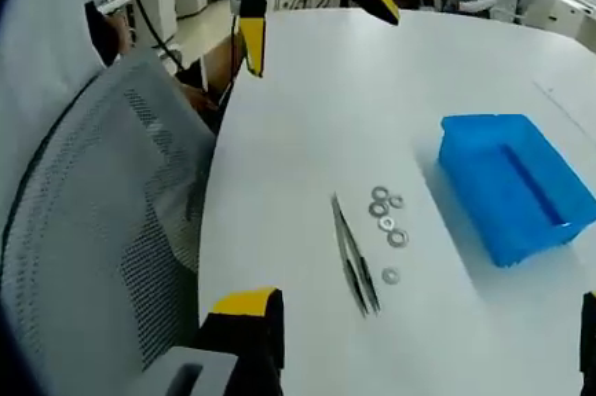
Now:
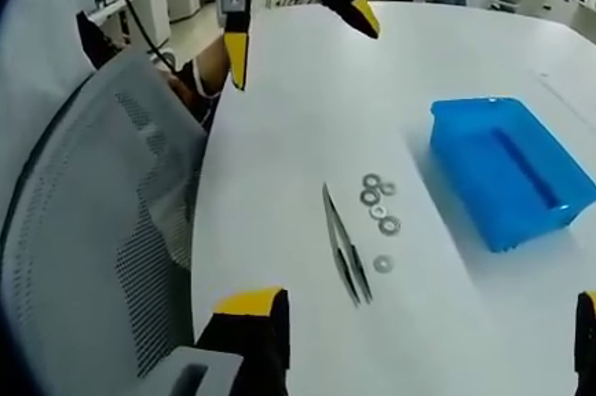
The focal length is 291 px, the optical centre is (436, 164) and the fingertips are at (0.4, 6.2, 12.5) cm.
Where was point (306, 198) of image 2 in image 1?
[314, 208]
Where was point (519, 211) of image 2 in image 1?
[524, 227]
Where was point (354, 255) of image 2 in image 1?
[363, 267]
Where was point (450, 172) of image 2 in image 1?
[458, 187]
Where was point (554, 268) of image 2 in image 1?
[555, 285]
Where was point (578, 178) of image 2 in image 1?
[582, 195]
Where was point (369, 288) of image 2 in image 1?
[377, 299]
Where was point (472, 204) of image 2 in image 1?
[479, 219]
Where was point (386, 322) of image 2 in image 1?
[391, 333]
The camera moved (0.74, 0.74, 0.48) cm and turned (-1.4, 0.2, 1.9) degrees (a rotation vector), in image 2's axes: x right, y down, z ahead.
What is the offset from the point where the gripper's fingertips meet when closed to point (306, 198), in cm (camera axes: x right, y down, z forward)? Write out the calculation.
Match in image 1: (314, 208)
Lens distortion: too large to triangulate
Depth by eye ≈ 24.9 cm
Right of the camera ≈ -12.1 cm
Down from the camera ≈ 3.2 cm
From the fingertips = (right, down, depth) - fingertips = (-12.1, 3.2, 24.9) - (0.4, 6.2, 12.5) = (-12.5, -3.0, 12.4) cm
Between the fingers? no
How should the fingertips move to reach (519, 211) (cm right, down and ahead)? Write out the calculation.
Match in image 1: (524, 227)
Lens distortion: small
Corrected for the turn = (524, 227) rotated by (1.4, -0.2, -1.9) degrees = (524, 217)
Disparity in y = 217 - 211 = 6 px, too small to triangulate
Depth by eye ≈ 28.5 cm
Right of the camera ≈ 8.4 cm
Down from the camera ≈ 4.8 cm
From the fingertips = (right, down, depth) - fingertips = (8.4, 4.8, 28.5) - (0.4, 6.2, 12.5) = (8.0, -1.4, 16.0) cm
Between the fingers? no
